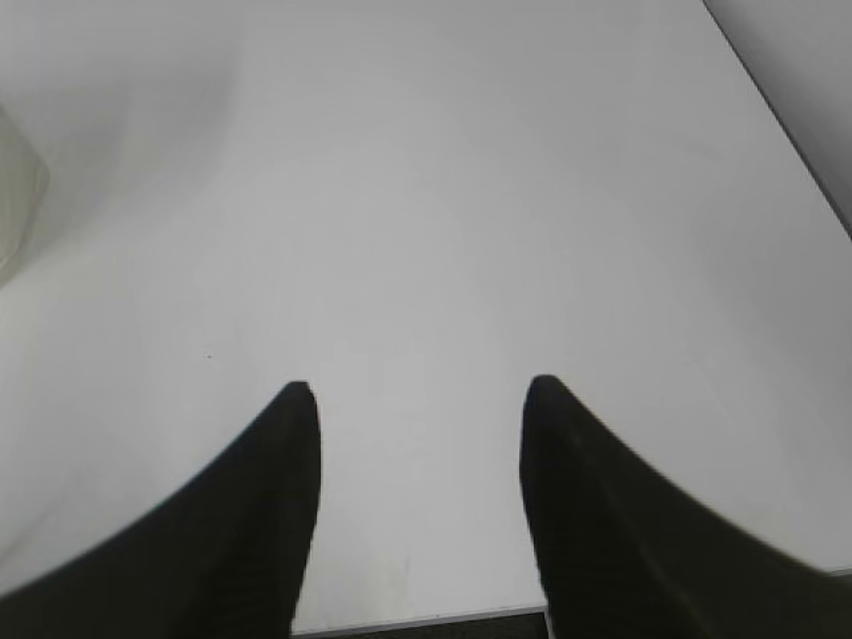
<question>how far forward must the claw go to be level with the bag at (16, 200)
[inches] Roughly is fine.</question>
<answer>About 12 inches.</answer>
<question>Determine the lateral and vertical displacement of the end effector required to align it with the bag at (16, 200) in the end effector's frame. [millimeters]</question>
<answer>It's 249 millimeters to the left and 44 millimeters down.</answer>
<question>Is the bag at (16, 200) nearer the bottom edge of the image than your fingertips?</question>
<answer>No.</answer>
